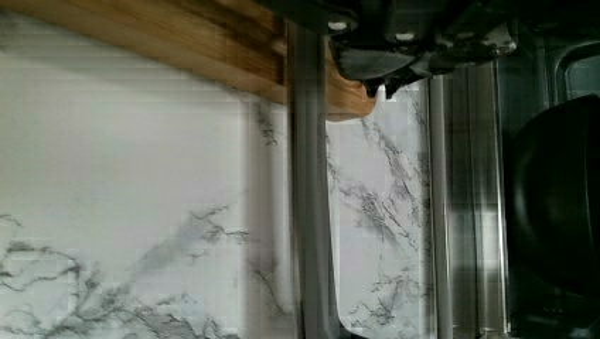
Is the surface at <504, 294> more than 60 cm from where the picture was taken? nope
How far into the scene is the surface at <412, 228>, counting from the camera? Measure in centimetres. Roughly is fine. Maybe 32 cm.
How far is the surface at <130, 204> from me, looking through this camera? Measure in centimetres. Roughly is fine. That's 16 cm.
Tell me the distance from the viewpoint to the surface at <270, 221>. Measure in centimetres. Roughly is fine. 21 cm.
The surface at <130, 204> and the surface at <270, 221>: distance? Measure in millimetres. That's roughly 72 mm.
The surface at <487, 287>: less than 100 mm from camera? nope
